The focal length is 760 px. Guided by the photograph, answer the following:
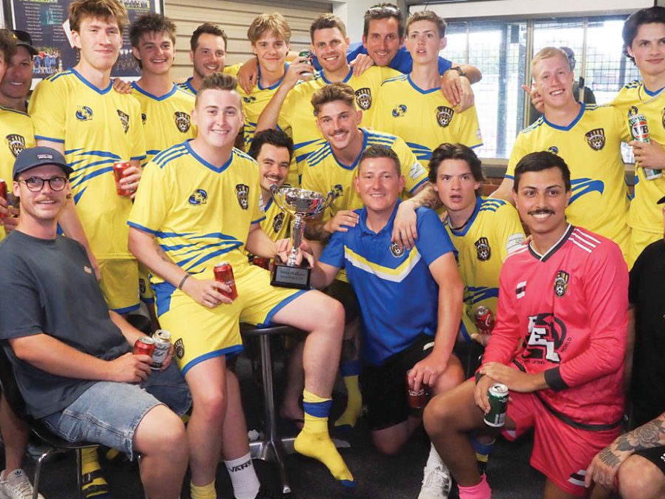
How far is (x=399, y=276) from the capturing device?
3351 mm

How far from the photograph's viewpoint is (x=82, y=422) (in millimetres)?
2538

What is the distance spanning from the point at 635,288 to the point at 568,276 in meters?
0.31

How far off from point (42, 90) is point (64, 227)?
26.7 inches

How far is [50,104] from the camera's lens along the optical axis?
334 cm

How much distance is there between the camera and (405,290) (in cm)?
335

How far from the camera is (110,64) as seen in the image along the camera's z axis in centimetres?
350

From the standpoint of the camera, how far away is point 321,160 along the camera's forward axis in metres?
3.85

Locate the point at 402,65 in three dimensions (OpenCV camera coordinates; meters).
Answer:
(0.41, -1.08, 4.45)

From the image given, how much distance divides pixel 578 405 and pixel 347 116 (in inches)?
66.9

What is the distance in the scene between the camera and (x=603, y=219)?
372cm

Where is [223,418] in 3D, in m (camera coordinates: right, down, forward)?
(-0.42, 0.65, 2.89)

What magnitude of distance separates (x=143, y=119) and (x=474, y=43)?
4.02 meters

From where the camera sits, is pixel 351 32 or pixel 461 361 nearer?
pixel 461 361

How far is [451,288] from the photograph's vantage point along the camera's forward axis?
10.5ft

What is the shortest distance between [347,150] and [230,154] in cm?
69

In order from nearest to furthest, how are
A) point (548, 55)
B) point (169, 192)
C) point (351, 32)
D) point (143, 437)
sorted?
point (143, 437) < point (169, 192) < point (548, 55) < point (351, 32)

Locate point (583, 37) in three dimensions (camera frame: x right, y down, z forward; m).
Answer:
(2.10, -1.78, 6.39)

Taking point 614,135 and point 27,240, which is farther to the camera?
point 614,135

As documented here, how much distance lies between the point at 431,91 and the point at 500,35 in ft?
9.64

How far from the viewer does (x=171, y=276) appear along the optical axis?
303cm

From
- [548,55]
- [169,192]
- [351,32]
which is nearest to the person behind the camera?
[169,192]

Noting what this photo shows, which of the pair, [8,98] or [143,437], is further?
[8,98]
